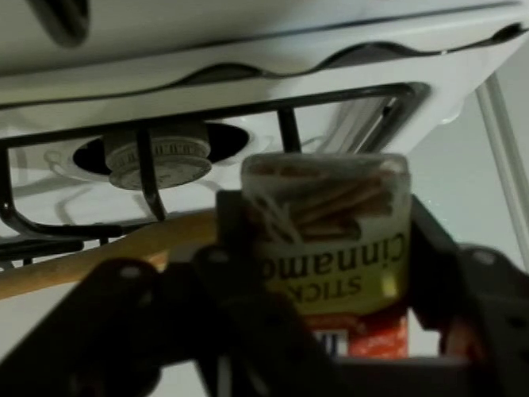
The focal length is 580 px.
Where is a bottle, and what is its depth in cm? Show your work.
Position in the image: (326, 258)
Endpoints: (324, 332), (326, 153)
Apparent size = √((326 − 324)² + (332 − 153)²) = 179 px
Actual size ≈ 4.5 cm
Distance from the camera = focal length × actual size / apparent size = 580 × 4.5 / 179 = 14.6 cm
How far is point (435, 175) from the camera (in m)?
0.500
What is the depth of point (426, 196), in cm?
49.7
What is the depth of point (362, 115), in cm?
28.3
